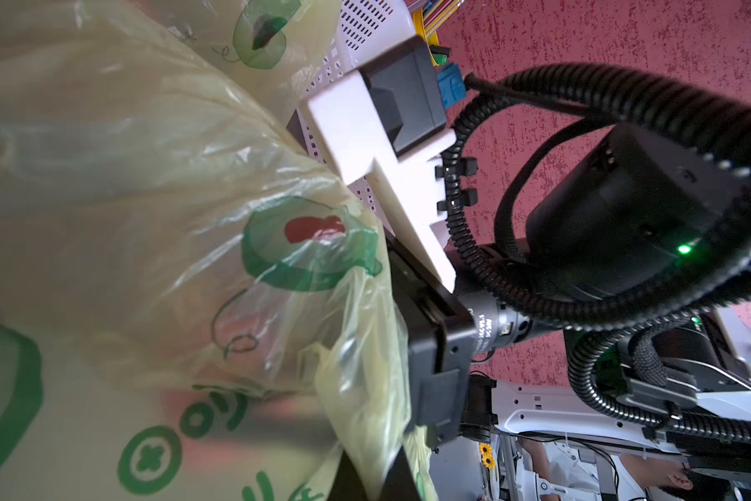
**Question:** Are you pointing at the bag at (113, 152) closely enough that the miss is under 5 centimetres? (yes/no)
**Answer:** no

